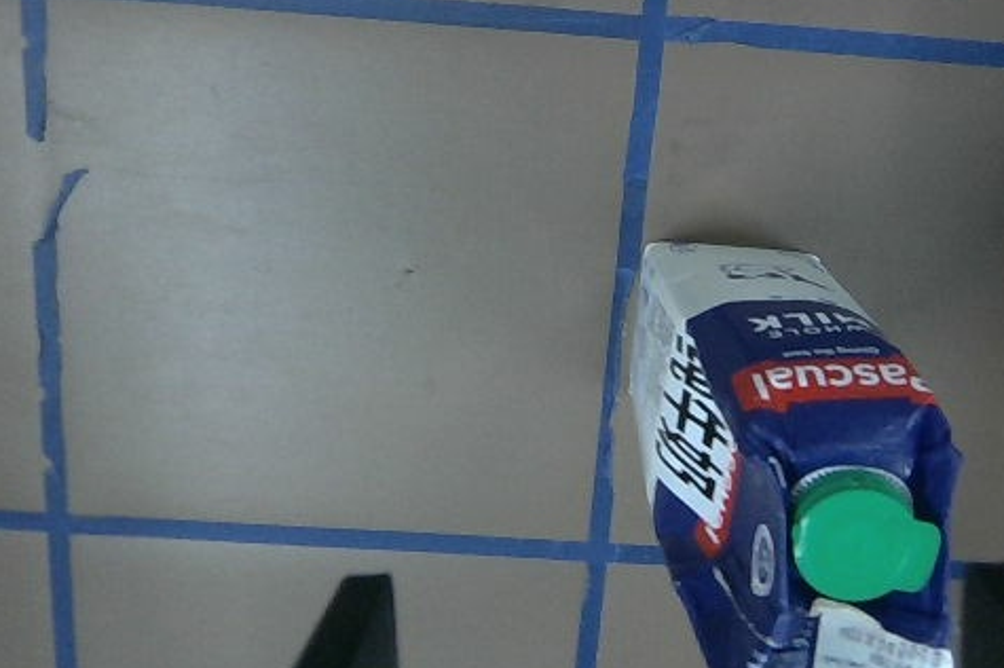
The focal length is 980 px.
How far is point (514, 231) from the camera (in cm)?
41.5
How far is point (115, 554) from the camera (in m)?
0.446
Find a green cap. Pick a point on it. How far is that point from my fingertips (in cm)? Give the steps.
Where the fingertips would meet: at (674, 599), depth ≈ 16.0 cm
Green cap: at (861, 546), depth ≈ 24.1 cm
Ahead = object depth - fingertip depth = 24.1 - 16.0 = 8.1 cm
Right of the fingertips ≈ 5.1 cm
Down from the fingertips ≈ 1.7 cm
Distance = √(ahead² + right² + down²) = √(8.1² + 5.1² + 1.7²) = 9.7 cm
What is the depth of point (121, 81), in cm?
39.3
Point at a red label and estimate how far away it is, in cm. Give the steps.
Position in the image: (781, 385)
Edge pixels: (734, 388), (919, 377)
Size in pixels = √((919 - 734)² + (388 - 377)²) = 185 px
True size ≈ 5.0 cm
Distance from the camera = focal length × true size / size in pixels = 980 × 5.0 / 185 = 26.5 cm
